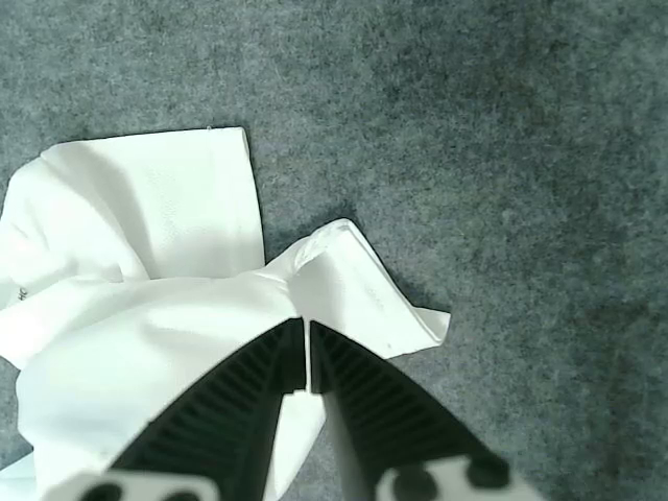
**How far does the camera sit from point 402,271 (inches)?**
9.1 inches

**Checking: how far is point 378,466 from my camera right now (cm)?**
8.1 centimetres

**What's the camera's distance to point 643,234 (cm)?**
21.8 centimetres

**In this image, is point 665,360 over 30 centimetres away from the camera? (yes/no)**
no

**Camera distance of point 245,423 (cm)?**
9.2 centimetres

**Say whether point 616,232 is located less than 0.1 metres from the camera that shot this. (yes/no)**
no

